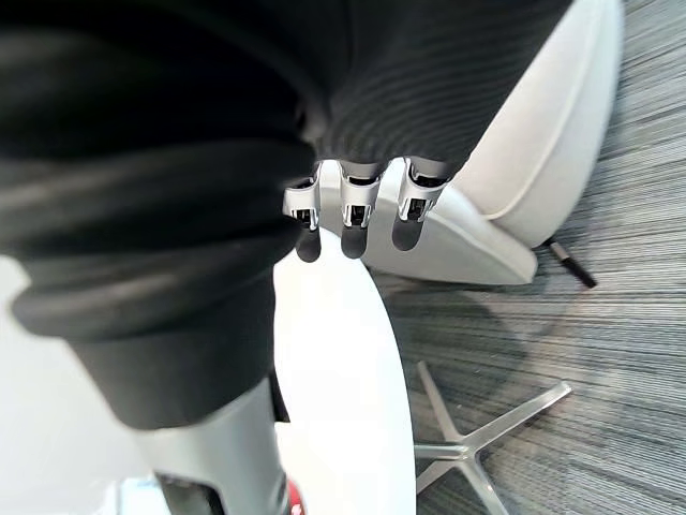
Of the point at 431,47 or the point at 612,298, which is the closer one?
the point at 431,47

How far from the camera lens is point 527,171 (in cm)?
40.2

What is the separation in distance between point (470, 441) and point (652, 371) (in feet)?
1.04

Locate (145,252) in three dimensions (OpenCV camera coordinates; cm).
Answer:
(-2.7, -0.3, 4.6)

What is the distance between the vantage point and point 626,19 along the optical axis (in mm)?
646

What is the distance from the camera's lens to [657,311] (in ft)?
1.64

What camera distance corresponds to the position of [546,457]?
1.864 feet

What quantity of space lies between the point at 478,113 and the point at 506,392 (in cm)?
72.3

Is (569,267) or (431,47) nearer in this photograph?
(431,47)

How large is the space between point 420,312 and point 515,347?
0.26m

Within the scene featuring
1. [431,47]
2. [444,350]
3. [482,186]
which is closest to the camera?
[431,47]

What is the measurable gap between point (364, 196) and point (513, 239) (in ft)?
1.39

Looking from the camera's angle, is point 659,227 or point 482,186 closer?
point 482,186

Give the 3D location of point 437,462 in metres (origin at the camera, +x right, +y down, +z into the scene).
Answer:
(0.227, 0.415, 0.695)

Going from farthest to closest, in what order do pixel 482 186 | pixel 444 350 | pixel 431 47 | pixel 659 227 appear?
1. pixel 444 350
2. pixel 659 227
3. pixel 482 186
4. pixel 431 47

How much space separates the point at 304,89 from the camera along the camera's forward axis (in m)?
0.05

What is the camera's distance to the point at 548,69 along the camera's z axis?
377mm

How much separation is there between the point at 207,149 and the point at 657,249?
725mm

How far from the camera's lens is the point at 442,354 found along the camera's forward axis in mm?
798

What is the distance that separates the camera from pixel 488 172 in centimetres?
40.6

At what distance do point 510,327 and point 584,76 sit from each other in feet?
1.53

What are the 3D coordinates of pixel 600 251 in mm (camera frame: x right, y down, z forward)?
(488, -34, 585)

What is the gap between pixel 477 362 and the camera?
0.72 meters
